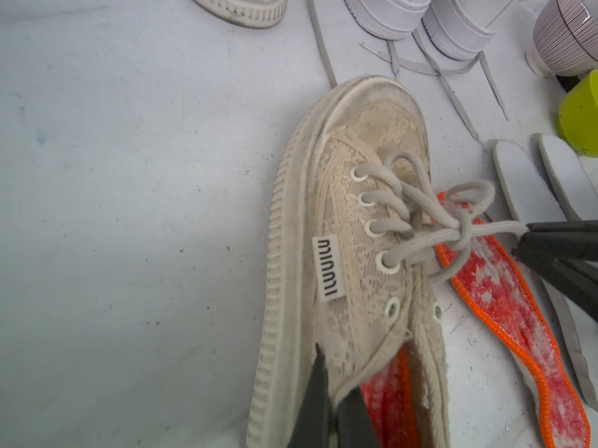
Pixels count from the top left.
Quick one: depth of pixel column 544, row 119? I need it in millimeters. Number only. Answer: 313
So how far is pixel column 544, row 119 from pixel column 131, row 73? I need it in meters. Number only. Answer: 0.466
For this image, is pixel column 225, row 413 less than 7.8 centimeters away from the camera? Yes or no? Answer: no
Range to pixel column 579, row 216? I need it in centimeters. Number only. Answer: 24.5
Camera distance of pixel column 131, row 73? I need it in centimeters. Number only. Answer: 16.0
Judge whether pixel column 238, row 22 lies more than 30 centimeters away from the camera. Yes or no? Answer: no
